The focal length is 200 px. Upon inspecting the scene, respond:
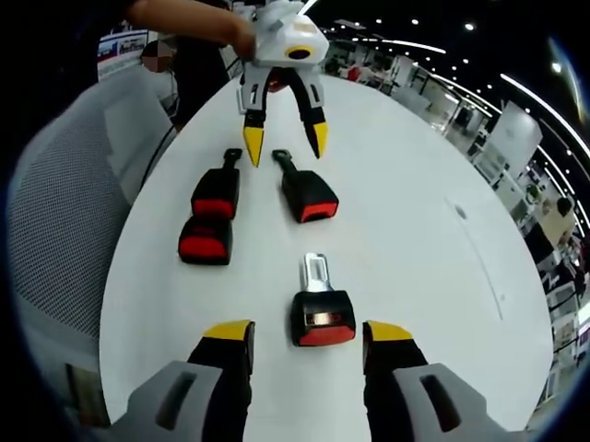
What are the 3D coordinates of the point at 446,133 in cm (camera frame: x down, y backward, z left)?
(-254.6, -372.0, -390.7)

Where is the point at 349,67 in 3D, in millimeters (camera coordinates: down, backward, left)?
(-4346, -3836, -1315)

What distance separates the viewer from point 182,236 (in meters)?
0.159

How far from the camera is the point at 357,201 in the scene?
280 millimetres

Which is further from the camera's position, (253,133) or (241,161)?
(241,161)

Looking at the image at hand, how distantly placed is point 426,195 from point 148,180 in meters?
0.509

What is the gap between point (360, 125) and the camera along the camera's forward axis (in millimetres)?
503

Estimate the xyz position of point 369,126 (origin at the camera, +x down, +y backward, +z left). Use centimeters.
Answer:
(-31.3, -51.7, -20.9)

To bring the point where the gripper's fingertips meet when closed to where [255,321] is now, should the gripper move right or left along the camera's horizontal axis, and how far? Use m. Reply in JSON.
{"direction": "left", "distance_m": 0.044}

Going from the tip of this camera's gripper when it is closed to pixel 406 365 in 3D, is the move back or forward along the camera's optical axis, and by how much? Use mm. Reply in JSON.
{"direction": "back", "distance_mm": 69}

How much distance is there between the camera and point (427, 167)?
1.455 feet

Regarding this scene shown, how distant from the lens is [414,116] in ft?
3.080

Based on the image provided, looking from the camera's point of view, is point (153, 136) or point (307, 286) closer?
point (307, 286)

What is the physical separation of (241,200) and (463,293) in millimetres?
355

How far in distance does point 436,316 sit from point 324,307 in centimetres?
16.4

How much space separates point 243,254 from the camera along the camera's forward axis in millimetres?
195

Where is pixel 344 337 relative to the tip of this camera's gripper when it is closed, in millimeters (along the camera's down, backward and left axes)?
(28, -16, -32)

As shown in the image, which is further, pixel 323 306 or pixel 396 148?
pixel 396 148

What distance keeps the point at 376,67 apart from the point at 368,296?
19.799 feet

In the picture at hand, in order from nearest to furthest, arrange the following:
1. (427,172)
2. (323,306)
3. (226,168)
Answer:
(323,306) < (226,168) < (427,172)

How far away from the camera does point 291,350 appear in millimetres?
148

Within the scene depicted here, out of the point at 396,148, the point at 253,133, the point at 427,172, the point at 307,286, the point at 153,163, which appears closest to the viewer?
the point at 307,286

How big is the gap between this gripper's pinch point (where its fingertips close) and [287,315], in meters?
0.048

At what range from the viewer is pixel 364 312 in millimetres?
180

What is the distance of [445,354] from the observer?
15.4cm

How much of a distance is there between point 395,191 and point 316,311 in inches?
10.65

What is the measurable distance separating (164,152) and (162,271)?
0.246m
